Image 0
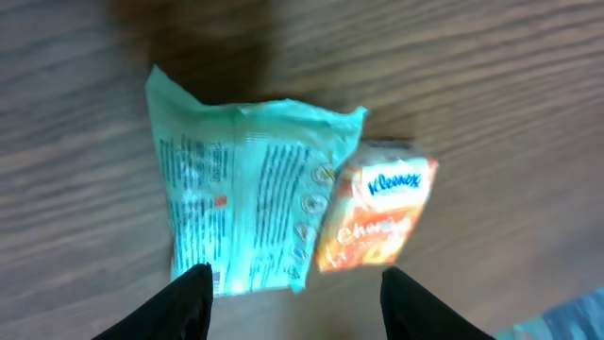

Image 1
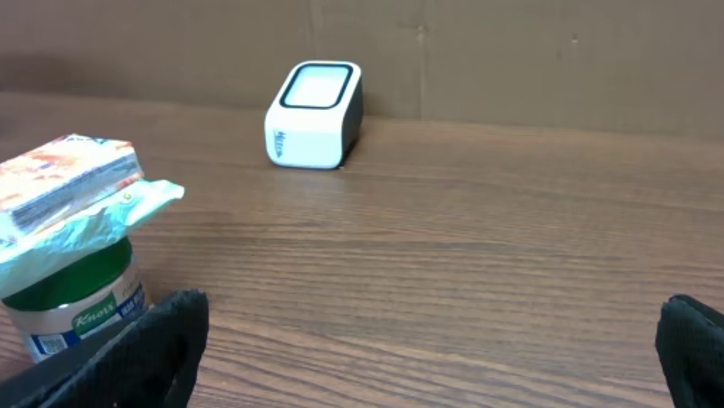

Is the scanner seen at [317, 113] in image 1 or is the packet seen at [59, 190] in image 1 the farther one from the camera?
The scanner
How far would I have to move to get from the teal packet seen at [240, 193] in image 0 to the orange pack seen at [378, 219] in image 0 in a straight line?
Around 7.5 centimetres
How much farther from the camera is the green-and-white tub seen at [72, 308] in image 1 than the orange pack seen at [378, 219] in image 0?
10.9 centimetres
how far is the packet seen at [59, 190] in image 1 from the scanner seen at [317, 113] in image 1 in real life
Around 27.7 centimetres
